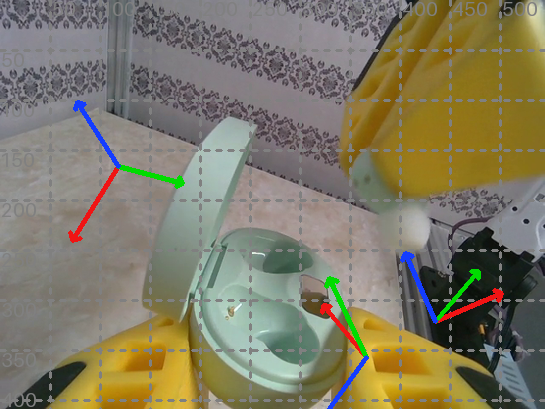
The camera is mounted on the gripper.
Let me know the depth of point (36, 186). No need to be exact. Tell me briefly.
0.49 meters or so.
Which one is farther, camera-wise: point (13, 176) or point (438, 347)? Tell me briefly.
point (13, 176)
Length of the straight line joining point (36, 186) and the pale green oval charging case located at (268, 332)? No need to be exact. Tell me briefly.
Approximately 0.54 meters.
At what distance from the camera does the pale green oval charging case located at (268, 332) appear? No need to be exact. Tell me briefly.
I'd say 0.08 meters.
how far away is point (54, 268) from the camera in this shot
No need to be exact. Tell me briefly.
Somewhere near 0.38 meters.
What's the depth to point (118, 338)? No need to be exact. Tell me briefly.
It's roughly 0.07 meters from the lens.
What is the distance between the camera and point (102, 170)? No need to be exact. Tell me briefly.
That's 0.57 meters.
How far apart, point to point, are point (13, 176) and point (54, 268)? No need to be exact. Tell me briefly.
roughly 0.21 meters
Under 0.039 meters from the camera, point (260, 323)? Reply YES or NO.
NO
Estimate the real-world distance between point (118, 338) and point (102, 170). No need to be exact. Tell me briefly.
That's roughly 0.56 meters.
